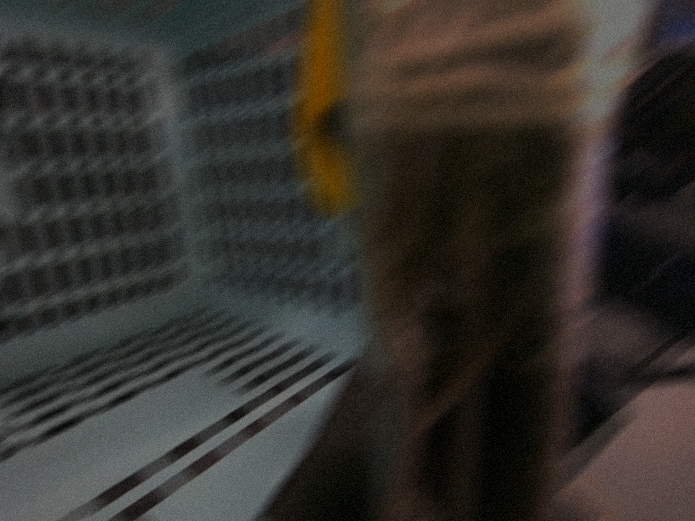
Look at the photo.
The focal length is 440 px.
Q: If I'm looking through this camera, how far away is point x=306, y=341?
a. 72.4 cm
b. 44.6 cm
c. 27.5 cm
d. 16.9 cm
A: c. 27.5 cm
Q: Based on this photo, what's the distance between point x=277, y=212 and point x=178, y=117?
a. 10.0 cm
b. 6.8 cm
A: a. 10.0 cm
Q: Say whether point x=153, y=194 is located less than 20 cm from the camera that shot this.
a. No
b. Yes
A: a. No
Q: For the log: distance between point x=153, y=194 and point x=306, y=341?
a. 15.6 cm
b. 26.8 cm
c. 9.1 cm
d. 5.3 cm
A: a. 15.6 cm
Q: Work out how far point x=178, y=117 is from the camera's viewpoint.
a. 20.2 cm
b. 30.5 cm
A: b. 30.5 cm
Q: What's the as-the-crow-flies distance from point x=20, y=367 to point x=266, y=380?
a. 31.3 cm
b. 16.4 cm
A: b. 16.4 cm
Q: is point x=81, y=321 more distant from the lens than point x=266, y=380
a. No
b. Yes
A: b. Yes
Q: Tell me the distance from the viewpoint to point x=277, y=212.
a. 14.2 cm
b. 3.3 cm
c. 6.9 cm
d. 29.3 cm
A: d. 29.3 cm
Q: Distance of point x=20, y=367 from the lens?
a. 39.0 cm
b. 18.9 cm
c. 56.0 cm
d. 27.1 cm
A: d. 27.1 cm
